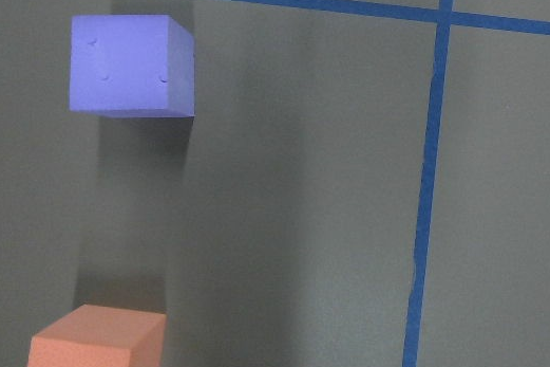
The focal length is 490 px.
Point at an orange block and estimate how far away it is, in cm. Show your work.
Pixel: (98, 340)
Edges: (32, 339), (163, 339)
Size in the image = 163 − 32 = 131 px
Physical size ≈ 8.5 cm
Distance from the camera = focal length × physical size / size in the image = 490 × 8.5 / 131 = 31.8 cm
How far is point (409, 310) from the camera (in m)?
0.357
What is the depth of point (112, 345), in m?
0.295
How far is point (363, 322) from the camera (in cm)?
35.7
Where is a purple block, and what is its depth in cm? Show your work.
Pixel: (132, 61)
Edges: (71, 66), (193, 66)
Size in the image = 193 − 71 = 122 px
Physical size ≈ 8.0 cm
Distance from the camera = focal length × physical size / size in the image = 490 × 8.0 / 122 = 32.1 cm
